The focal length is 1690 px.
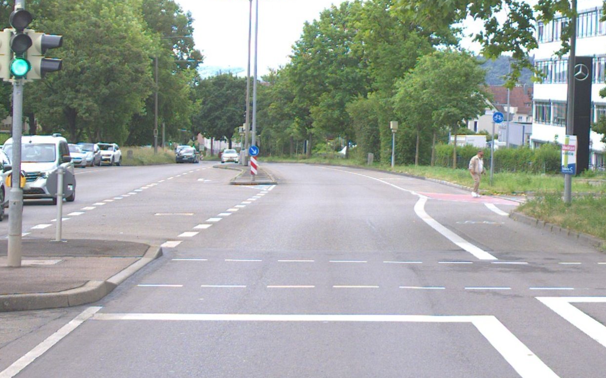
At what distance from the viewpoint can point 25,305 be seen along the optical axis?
1538 centimetres

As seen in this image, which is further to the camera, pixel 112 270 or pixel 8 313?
pixel 112 270

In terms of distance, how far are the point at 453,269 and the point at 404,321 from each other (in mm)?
6050

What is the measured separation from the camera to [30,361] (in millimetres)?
11791

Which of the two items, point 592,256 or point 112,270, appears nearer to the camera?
point 112,270

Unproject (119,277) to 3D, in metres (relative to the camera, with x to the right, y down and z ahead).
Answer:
(-2.02, 0.97, 18.65)

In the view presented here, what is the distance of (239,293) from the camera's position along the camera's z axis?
56.4 ft

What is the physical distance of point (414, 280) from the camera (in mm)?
18985

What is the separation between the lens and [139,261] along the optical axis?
21.1 meters

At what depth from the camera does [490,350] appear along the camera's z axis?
12741mm

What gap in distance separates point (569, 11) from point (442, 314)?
20983 millimetres

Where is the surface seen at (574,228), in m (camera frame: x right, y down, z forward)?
(4.65, 0.67, 28.95)

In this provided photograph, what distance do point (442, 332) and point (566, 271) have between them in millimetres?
6956

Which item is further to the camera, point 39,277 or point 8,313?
point 39,277

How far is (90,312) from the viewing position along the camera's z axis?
15192mm

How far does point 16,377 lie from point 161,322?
11.1ft

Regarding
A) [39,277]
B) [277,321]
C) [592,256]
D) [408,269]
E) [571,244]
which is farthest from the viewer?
[571,244]

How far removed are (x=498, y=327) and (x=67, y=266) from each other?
23.7ft

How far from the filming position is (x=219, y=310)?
15.5m

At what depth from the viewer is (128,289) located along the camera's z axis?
17.6m

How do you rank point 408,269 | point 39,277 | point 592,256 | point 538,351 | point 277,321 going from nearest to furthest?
point 538,351 → point 277,321 → point 39,277 → point 408,269 → point 592,256

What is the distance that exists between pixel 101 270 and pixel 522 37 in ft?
55.6

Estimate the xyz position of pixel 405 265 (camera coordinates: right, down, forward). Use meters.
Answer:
(1.28, 0.95, 21.08)
